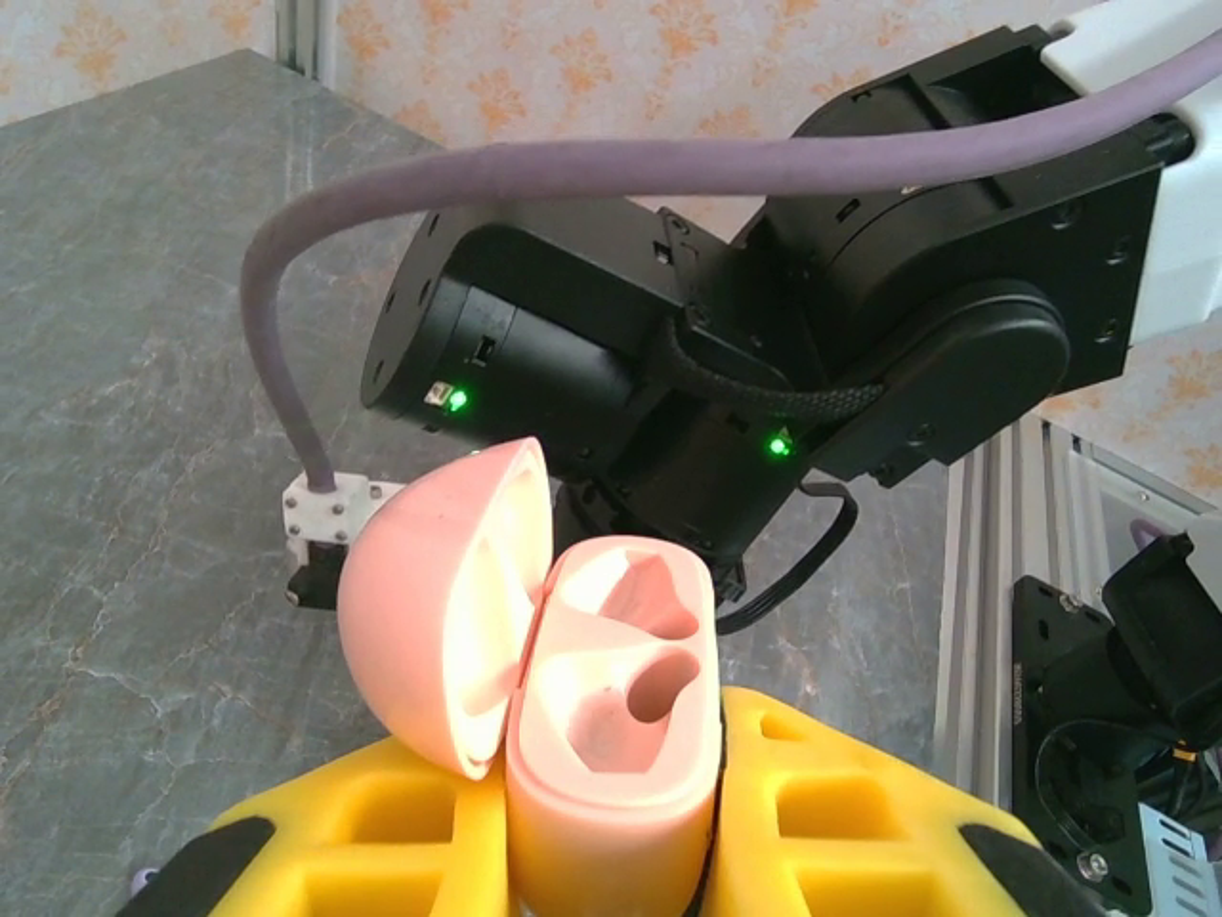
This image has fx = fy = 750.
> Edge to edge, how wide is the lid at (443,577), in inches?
Roughly 0.8 inches
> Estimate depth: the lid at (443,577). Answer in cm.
Roughly 7.3 centimeters
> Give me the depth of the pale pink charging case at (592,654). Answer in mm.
Roughly 77 millimeters
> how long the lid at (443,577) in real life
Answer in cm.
Roughly 3.3 centimeters
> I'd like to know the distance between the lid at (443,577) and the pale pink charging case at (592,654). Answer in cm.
Roughly 1.7 centimeters
